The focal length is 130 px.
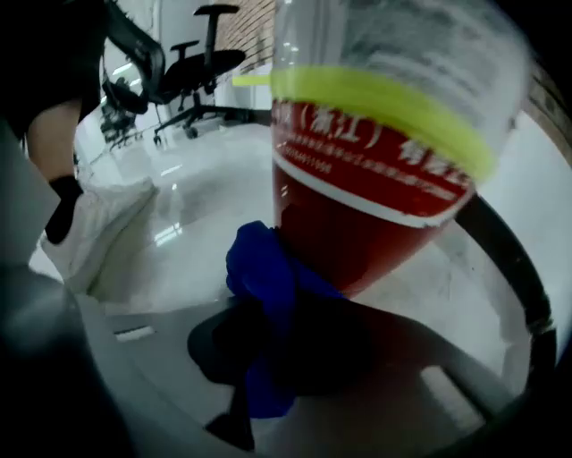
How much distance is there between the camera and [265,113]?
0.60 meters

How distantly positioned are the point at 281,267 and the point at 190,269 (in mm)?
124

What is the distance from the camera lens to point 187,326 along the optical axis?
0.329 ft

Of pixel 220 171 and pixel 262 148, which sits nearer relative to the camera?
pixel 220 171

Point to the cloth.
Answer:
(261,278)

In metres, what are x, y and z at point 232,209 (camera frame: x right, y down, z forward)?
(-0.082, -0.023, 0.207)

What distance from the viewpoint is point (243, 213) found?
20.1 centimetres

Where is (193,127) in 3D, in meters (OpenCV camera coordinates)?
(-0.453, -0.483, 0.511)

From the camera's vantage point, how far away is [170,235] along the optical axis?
172mm

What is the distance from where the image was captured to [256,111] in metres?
0.65

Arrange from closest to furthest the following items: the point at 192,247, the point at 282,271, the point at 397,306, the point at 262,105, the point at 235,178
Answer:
the point at 282,271, the point at 397,306, the point at 192,247, the point at 235,178, the point at 262,105

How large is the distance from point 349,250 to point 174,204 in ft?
0.97

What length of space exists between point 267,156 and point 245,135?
294 mm

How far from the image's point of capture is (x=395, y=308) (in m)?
0.12

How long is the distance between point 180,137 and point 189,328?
100.2 cm

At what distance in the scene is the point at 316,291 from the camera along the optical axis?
0.09 meters

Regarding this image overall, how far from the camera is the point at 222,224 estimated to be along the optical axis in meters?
0.19

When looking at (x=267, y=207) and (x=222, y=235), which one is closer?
(x=222, y=235)
